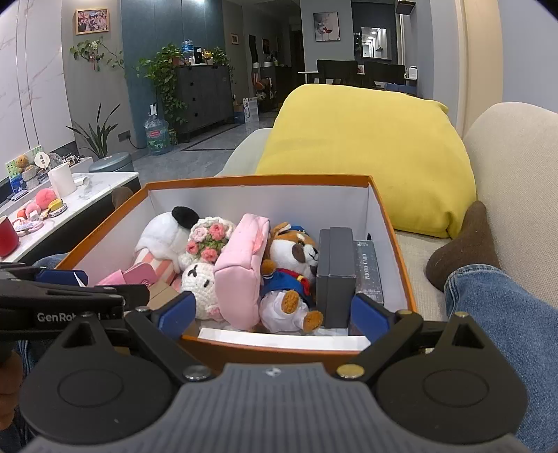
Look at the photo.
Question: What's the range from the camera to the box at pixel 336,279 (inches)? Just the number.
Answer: 8

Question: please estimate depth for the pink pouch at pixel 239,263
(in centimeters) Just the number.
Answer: 21

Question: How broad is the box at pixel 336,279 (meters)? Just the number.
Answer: 0.03

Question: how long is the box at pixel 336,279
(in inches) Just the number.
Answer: 4

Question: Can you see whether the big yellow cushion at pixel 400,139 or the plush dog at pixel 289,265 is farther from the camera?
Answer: big yellow cushion

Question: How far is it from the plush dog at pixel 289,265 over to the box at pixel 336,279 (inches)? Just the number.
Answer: 2

